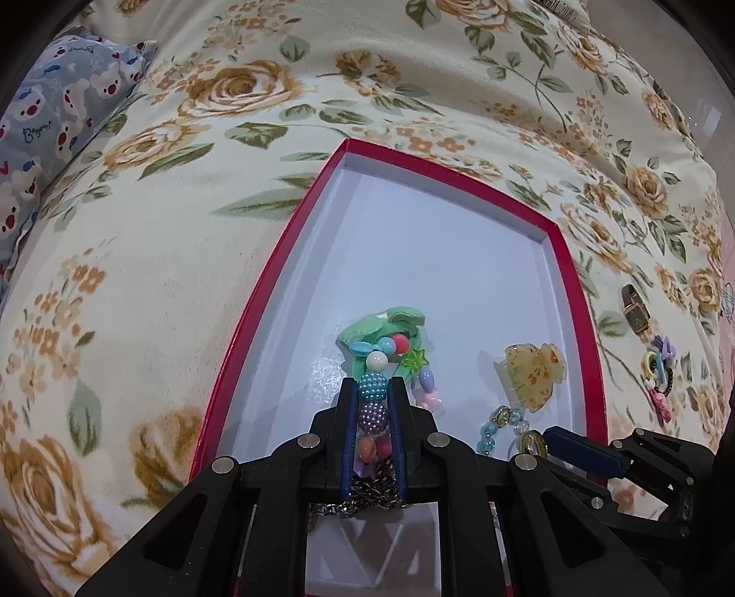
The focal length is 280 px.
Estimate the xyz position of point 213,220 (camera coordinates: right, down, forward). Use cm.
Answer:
(-11.5, -6.9, 17.4)

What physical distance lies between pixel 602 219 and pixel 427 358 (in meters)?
0.423

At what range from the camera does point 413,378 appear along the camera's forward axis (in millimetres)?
142

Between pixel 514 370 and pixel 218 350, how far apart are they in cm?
16.5

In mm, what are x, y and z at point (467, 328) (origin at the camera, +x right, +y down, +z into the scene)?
(59, 9, 170)

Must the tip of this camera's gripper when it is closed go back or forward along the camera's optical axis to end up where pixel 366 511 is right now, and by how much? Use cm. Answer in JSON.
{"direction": "back", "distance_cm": 2.3}

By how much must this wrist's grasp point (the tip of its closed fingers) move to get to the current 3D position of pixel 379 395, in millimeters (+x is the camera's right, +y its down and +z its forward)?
(3, 0, -11)

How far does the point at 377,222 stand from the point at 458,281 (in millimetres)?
71

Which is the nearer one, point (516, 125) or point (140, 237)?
point (140, 237)

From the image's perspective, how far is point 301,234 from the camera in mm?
167

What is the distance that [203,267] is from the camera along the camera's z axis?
15.4cm

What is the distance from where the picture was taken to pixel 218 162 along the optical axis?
0.747 ft

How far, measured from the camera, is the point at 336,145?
0.270m

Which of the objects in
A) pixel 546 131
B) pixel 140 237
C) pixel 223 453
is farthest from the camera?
pixel 546 131

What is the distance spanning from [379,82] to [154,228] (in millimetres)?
377

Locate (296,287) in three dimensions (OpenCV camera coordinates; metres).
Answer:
(-0.042, -0.016, 0.156)

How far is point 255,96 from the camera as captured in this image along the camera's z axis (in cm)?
28.8

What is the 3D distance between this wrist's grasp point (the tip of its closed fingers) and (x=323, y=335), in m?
0.038

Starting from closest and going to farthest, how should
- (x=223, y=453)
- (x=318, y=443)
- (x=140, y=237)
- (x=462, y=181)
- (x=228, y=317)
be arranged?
(x=318, y=443)
(x=223, y=453)
(x=228, y=317)
(x=140, y=237)
(x=462, y=181)

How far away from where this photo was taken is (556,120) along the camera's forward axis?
351 millimetres

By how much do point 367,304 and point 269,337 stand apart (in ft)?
0.190

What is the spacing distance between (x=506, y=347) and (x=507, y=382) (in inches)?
0.87

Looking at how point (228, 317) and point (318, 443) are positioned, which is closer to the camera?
point (318, 443)

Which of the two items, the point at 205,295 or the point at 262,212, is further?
the point at 262,212

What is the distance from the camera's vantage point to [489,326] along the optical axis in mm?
174

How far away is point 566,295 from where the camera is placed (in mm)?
197

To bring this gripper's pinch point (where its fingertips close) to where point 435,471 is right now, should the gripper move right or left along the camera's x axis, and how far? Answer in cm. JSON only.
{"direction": "right", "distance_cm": 1.8}
